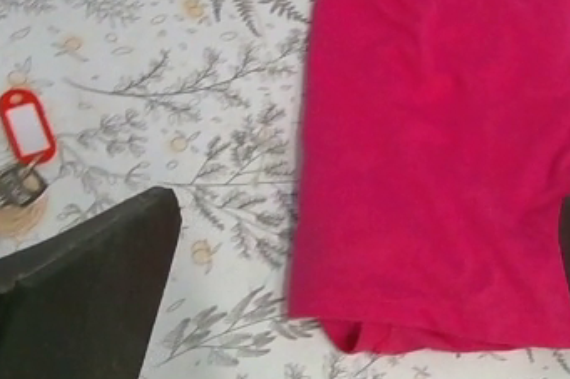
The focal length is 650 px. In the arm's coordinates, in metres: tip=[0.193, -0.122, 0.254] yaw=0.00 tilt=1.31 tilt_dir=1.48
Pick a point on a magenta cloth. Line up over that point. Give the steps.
Magenta cloth: at (450, 96)
Where the gripper would land: (230, 330)
Error right in the image ≈ 0.132 m
Error up in the image ≈ 0.158 m
Image right, in the arm's axes = (cos(yaw), sin(yaw)) = (cos(0.00), sin(0.00)) = (1.000, 0.000)
Image up, in the arm's axes = (-sin(yaw), cos(yaw)) = (0.000, 1.000)
Move = error right × image right + error up × image up = 0.132 × (1.000, 0.000) + 0.158 × (0.000, 1.000) = (0.132, 0.158) m
Goal = tip + move = (0.193, -0.122) + (0.132, 0.158) = (0.325, 0.036) m
Length of the move = √(0.132² + 0.158²) = 0.206 m
Already lined up (within 0.02 m)? 0.206 ≥ 0.02, so no
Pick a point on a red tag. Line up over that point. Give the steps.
Red tag: at (22, 116)
Where the gripper would land: (230, 330)
Error right in the image ≈ -0.127 m
Error up in the image ≈ 0.112 m
Image right, in the arm's axes = (cos(yaw), sin(yaw)) = (cos(0.00), sin(0.00)) = (1.000, 0.000)
Image up, in the arm's axes = (-sin(yaw), cos(yaw)) = (0.000, 1.000)
Move = error right × image right + error up × image up = -0.127 × (1.000, 0.000) + 0.112 × (0.000, 1.000) = (-0.127, 0.112) m
Goal = tip + move = (0.193, -0.122) + (-0.127, 0.112) = (0.066, -0.010) m
Length of the move = √((-0.127)² + 0.112²) = 0.169 m
Already lined up (within 0.02 m)? 0.169 ≥ 0.02, so no
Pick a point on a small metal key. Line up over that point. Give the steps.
Small metal key: at (19, 187)
Where the gripper would land: (230, 330)
Error right in the image ≈ -0.120 m
Error up in the image ≈ 0.070 m
Image right, in the arm's axes = (cos(yaw), sin(yaw)) = (cos(0.00), sin(0.00)) = (1.000, 0.000)
Image up, in the arm's axes = (-sin(yaw), cos(yaw)) = (0.000, 1.000)
Move = error right × image right + error up × image up = -0.120 × (1.000, 0.000) + 0.070 × (0.000, 1.000) = (-0.120, 0.070) m
Goal = tip + move = (0.193, -0.122) + (-0.120, 0.070) = (0.073, -0.052) m
Length of the move = √((-0.120)² + 0.070²) = 0.139 m
Already lined up (within 0.02 m)? 0.139 ≥ 0.02, so no
